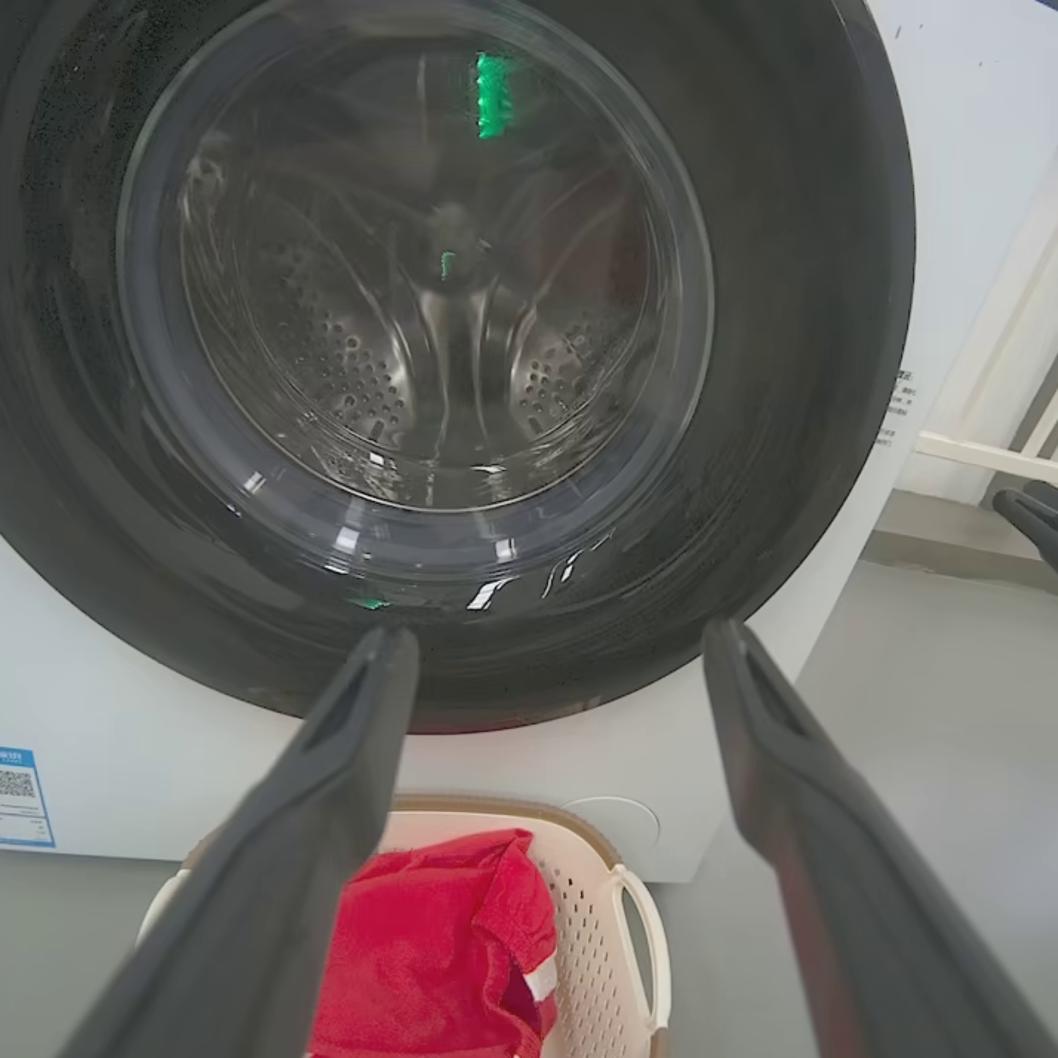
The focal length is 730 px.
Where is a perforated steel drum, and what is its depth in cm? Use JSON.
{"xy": [332, 369], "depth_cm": 41.7}
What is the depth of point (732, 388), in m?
0.381
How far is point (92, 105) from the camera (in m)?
0.291
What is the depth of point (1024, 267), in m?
1.336
